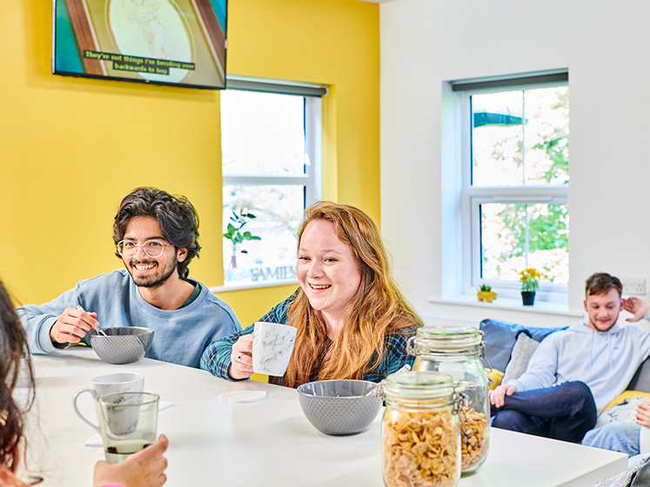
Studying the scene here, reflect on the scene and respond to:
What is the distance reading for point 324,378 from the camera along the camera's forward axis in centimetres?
171

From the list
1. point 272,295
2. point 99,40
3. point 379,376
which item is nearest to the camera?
point 379,376

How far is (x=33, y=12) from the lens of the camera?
3.47 metres

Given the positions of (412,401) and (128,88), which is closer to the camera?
(412,401)

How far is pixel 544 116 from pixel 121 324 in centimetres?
284

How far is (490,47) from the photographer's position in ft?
13.9

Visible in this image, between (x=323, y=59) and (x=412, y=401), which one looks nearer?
(x=412, y=401)

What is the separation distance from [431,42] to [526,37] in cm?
63

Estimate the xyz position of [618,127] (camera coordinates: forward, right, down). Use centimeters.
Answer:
(375, 146, -58)

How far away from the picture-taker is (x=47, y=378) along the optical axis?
1758mm

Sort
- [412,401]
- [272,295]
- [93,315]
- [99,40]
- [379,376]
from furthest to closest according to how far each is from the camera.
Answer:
[272,295] → [99,40] → [93,315] → [379,376] → [412,401]

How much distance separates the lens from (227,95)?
14.1ft

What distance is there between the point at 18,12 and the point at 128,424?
9.63ft

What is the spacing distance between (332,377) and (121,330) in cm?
61

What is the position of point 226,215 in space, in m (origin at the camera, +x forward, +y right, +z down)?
(4.30, -0.55, -0.16)

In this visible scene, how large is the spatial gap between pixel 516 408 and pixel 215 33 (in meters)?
2.39

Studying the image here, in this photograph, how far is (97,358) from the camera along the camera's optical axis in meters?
1.97

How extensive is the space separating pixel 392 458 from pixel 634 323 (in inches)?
124

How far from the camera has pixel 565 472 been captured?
3.49 ft

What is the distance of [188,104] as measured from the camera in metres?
4.01

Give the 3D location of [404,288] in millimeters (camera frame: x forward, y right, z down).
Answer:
(4800, 501, 283)

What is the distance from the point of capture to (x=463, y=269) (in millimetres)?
4609

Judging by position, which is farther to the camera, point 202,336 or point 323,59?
point 323,59
